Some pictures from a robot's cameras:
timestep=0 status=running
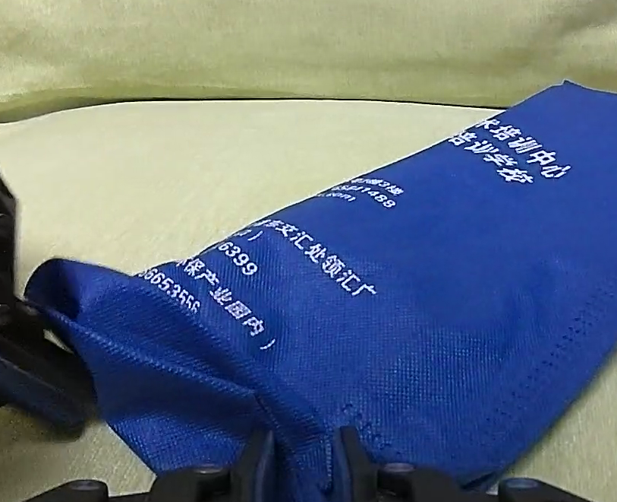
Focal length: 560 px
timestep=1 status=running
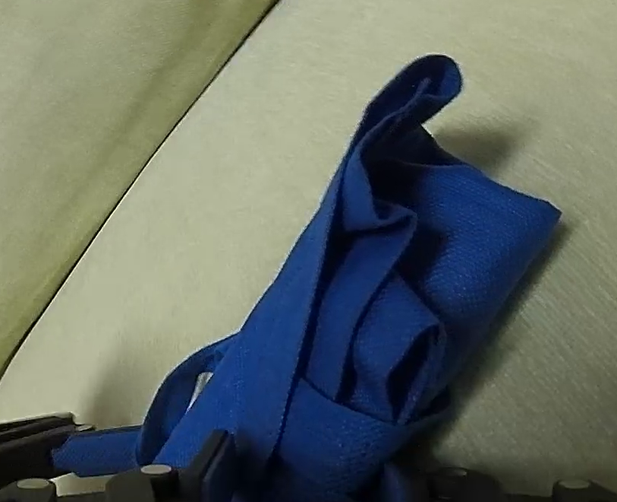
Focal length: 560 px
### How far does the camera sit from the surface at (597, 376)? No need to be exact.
14 cm

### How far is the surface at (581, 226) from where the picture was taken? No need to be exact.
16 cm

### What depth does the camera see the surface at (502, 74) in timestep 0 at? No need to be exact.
52 cm

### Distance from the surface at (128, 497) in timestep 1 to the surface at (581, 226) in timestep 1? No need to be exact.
15 cm

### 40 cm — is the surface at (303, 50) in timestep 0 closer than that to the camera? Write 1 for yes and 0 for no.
0

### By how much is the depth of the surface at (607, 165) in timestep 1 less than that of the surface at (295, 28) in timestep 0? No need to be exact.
37 cm

